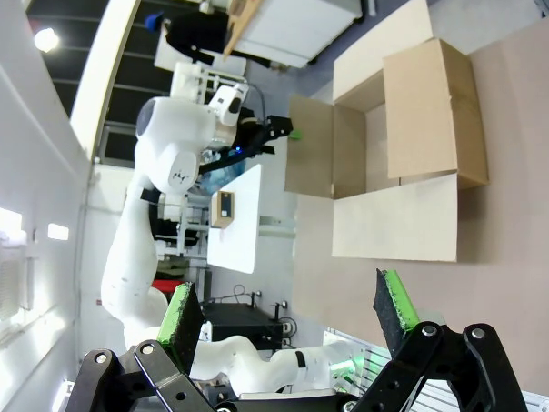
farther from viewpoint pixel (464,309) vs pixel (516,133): pixel (464,309)
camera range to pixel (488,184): 512mm
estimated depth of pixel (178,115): 536mm
